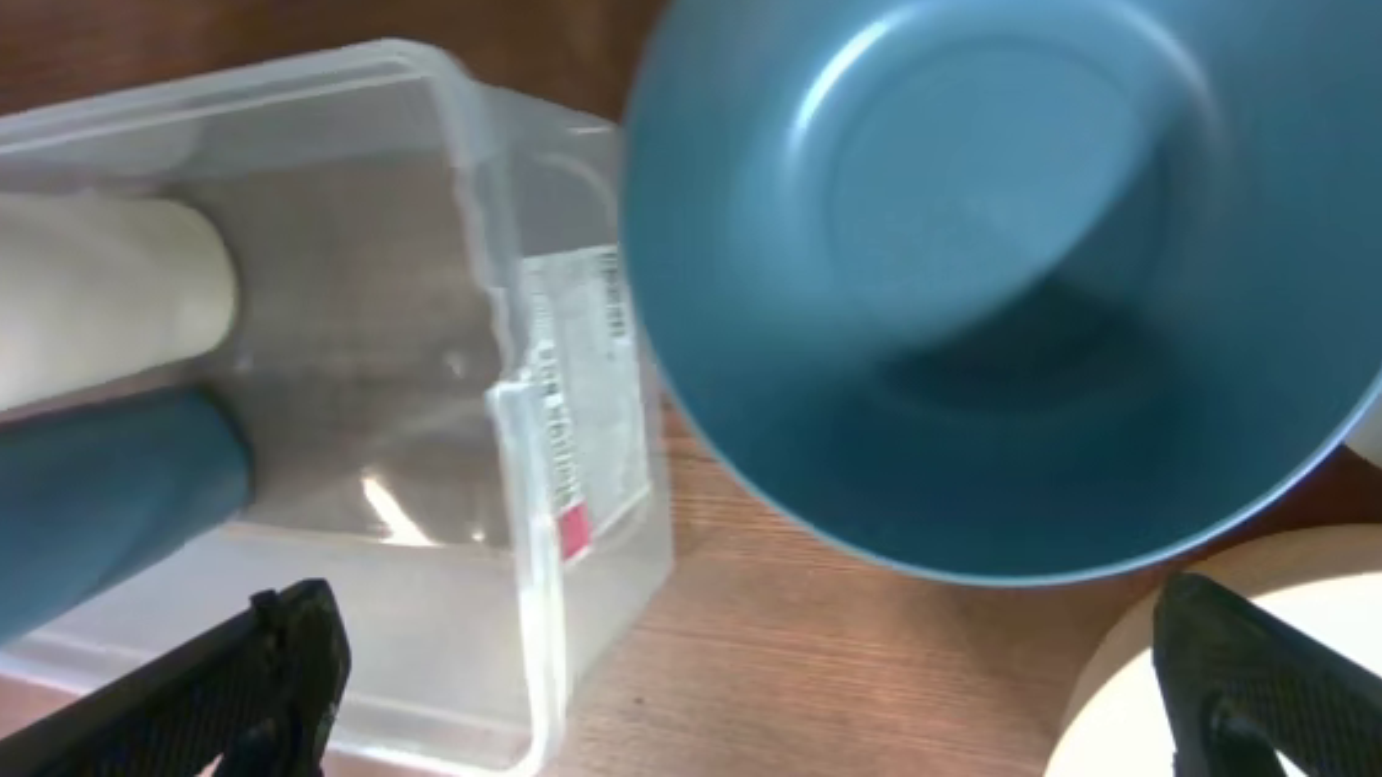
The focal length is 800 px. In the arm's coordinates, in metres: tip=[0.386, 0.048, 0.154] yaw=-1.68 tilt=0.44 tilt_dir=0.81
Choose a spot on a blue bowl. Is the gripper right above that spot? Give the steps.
Blue bowl: pixel (1043, 126)
Spot straight below the gripper: (915, 365)
Error right in the picture ≈ 0.031 m
Error up in the picture ≈ 0.071 m
Picture right, in the arm's axes = (cos(yaw), sin(yaw)) = (cos(-1.68), sin(-1.68)) = (-0.109, -0.994)
Picture up, in the arm's axes = (-sin(yaw), cos(yaw)) = (0.994, -0.109)
Move = error right × picture right + error up × picture up = 0.031 × (-0.109, -0.994) + 0.071 × (0.994, -0.109) = (0.067, -0.039) m
Goal = tip + move = (0.386, 0.048) + (0.067, -0.039) = (0.453, 0.009) m
Distance to move = √(0.067² + (-0.039)²) = 0.078 m
Lined up (within 0.02 m)? 0.078 ≥ 0.02, so no
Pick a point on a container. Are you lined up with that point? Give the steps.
Container: pixel (426, 374)
Spot straight below the gripper: (915, 365)
Error right in the picture ≈ -0.191 m
Error up in the picture ≈ -0.020 m
Picture right, in the arm's axes = (cos(yaw), sin(yaw)) = (cos(-1.68), sin(-1.68)) = (-0.109, -0.994)
Picture up, in the arm's axes = (-sin(yaw), cos(yaw)) = (0.994, -0.109)
Move = error right × picture right + error up × picture up = -0.191 × (-0.109, -0.994) + (-0.020) × (0.994, -0.109) = (0.001, 0.192) m
Goal = tip + move = (0.386, 0.048) + (0.001, 0.192) = (0.387, 0.240) m
Distance to move = √(0.001² + 0.192²) = 0.192 m
Lined up (within 0.02 m)? 0.192 ≥ 0.02, so no
